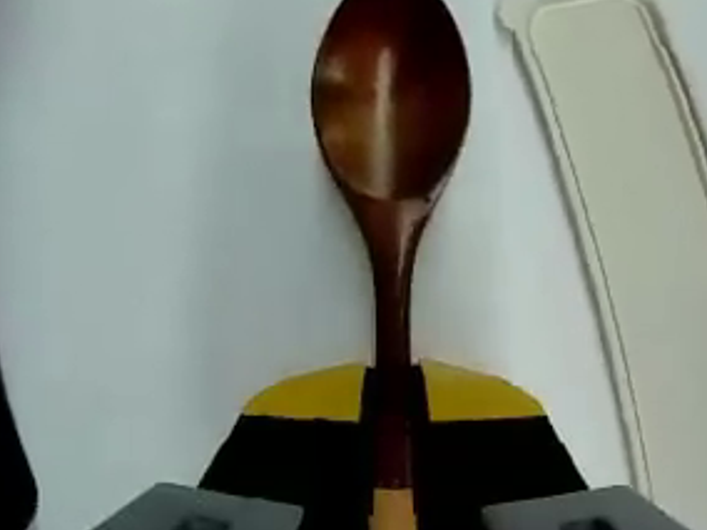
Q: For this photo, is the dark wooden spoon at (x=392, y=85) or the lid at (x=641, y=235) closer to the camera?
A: I'd say the dark wooden spoon.
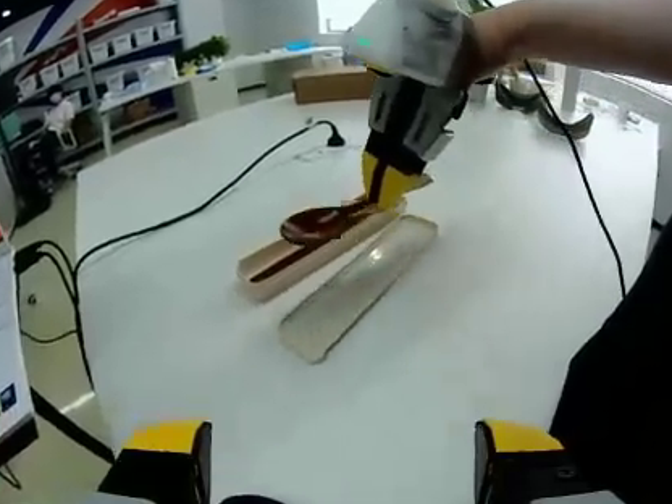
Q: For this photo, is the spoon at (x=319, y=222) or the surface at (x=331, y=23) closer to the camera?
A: I'd say the spoon at (x=319, y=222).
